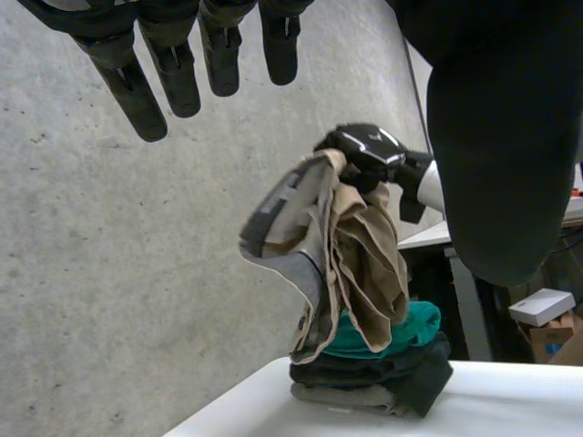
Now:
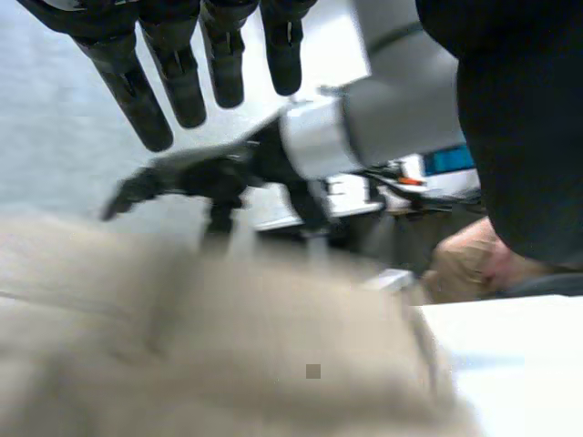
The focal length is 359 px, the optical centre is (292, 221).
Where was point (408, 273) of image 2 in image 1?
[570, 296]
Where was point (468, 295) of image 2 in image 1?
out of view
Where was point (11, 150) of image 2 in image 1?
[221, 208]
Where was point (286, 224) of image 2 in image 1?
[425, 242]
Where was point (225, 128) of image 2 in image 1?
hidden
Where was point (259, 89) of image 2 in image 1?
[390, 106]
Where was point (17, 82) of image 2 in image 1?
[222, 151]
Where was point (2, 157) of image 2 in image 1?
[216, 215]
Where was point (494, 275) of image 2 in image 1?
out of view
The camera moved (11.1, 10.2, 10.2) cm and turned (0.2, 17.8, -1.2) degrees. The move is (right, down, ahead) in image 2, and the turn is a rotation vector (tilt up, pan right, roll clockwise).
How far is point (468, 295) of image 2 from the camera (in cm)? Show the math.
In image 1: out of view, so can't triangulate
Depth ~ 130.5 cm
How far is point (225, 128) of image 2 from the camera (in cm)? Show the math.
In image 1: hidden, so can't triangulate
Depth ~ 159.1 cm
